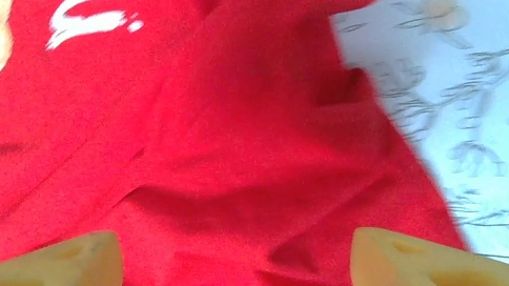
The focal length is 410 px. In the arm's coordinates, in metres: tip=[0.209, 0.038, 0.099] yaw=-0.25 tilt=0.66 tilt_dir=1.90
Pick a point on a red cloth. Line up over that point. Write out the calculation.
Red cloth: at (210, 134)
Where the gripper would land: (304, 201)
Error right in the picture ~ -0.041 m
Error up in the picture ~ 0.026 m
Picture right, in the arm's axes = (cos(yaw), sin(yaw)) = (cos(-0.25), sin(-0.25)) = (0.969, -0.247)
Picture up, in the arm's axes = (-sin(yaw), cos(yaw)) = (0.247, 0.969)
Move = error right * picture right + error up * picture up = -0.041 * (0.969, -0.247) + 0.026 * (0.247, 0.969) = (-0.033, 0.035) m
Target = tip + move = (0.209, 0.038) + (-0.033, 0.035) = (0.176, 0.073) m
Length of the move = sqrt((-0.033)**2 + 0.035**2) = 0.048 m
Lined up to begin with (within 0.02 m)? 0.048 >= 0.02, so no
